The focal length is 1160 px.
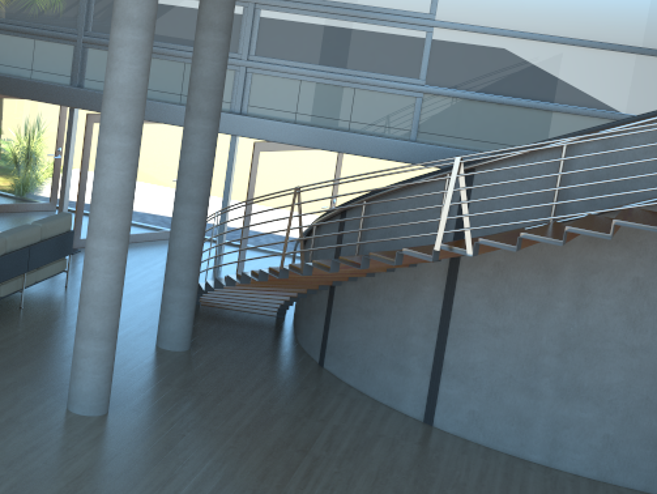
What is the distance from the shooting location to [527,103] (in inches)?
609

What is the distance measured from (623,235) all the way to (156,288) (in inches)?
263

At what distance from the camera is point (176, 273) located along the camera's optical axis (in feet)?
40.6

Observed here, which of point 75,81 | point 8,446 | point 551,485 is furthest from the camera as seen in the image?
point 75,81

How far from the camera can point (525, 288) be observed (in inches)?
427

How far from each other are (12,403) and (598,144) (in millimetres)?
5690

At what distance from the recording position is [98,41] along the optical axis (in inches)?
645

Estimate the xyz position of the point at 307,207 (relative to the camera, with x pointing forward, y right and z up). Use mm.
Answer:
(17018, -310, 587)

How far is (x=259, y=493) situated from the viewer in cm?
931

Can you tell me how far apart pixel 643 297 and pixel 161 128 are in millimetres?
8950

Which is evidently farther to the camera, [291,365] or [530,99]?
[530,99]

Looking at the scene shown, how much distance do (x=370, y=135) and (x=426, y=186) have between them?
4.24 m

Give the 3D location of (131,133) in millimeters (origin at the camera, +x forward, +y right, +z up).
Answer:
(9839, -1696, 971)

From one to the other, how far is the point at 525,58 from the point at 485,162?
504 cm

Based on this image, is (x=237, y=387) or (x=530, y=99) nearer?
(x=237, y=387)

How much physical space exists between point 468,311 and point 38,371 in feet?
13.7

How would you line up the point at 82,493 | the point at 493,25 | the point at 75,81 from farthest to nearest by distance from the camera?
the point at 75,81 → the point at 493,25 → the point at 82,493

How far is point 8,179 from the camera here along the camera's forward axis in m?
18.1

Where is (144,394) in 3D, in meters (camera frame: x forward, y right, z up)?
(11.08, -1.76, -1.41)

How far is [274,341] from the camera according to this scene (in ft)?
44.3

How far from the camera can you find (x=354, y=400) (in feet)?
39.1

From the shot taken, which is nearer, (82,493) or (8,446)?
(82,493)

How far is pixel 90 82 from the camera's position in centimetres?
1657
